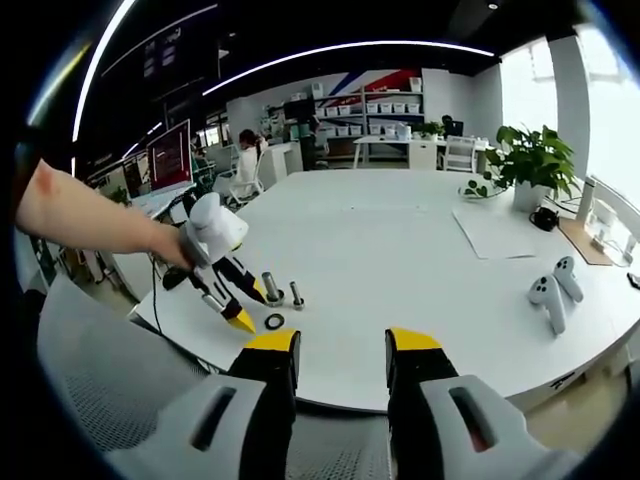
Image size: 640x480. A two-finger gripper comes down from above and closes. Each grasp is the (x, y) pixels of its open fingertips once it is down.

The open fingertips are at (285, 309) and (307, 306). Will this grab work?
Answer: No

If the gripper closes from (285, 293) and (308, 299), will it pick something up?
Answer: Yes

